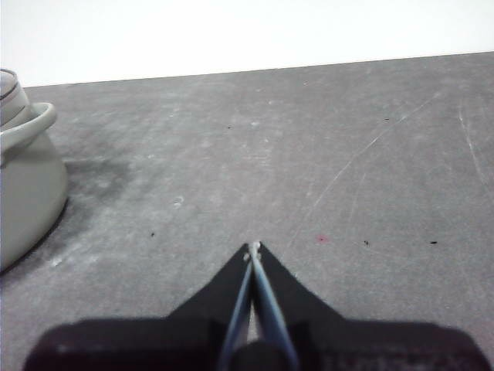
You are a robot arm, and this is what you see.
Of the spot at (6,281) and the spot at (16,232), the spot at (6,281) is lower.
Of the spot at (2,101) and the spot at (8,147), the spot at (8,147) is lower.
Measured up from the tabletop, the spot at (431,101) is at 0 millimetres.
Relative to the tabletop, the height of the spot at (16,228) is 43 millimetres.
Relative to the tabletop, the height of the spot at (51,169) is 63 millimetres.
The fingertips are 119 millimetres off the tabletop.
